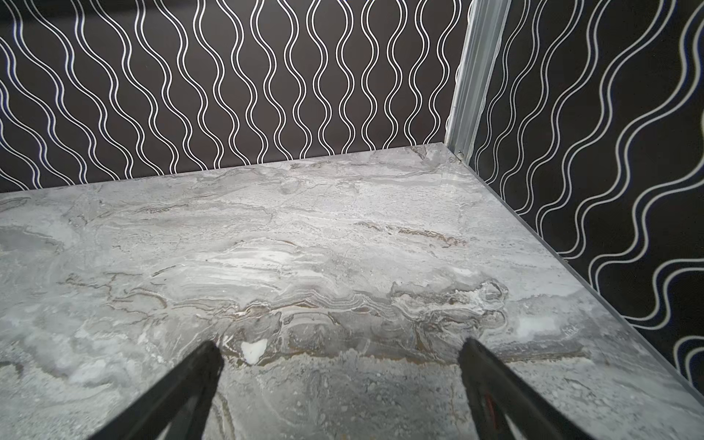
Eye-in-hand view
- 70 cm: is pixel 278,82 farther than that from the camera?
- no
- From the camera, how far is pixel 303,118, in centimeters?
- 44.0 cm
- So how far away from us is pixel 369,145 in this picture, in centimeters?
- 47.5 cm
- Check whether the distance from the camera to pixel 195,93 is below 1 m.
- yes
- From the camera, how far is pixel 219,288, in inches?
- 9.6 in
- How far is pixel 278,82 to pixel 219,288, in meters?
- 0.317 m
